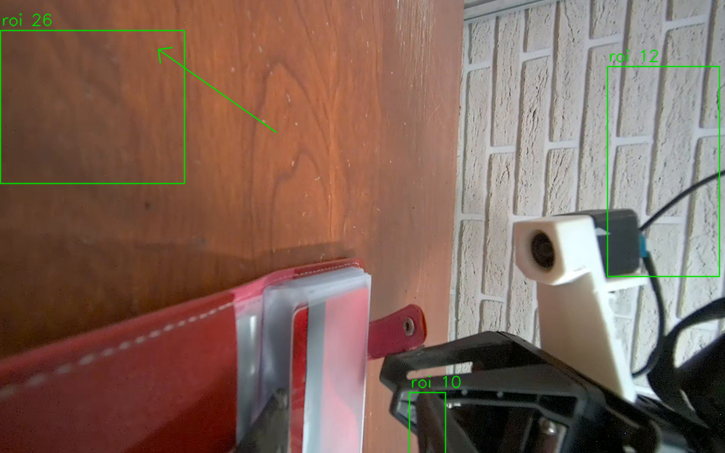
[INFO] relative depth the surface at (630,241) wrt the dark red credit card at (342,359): 2 centimetres
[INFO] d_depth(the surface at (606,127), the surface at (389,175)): 27 centimetres
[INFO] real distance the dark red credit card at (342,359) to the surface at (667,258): 59 centimetres
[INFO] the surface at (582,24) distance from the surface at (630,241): 53 centimetres
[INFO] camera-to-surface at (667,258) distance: 46 centimetres
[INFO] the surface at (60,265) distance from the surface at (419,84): 29 centimetres
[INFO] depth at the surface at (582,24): 49 centimetres
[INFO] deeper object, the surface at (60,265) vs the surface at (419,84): the surface at (419,84)
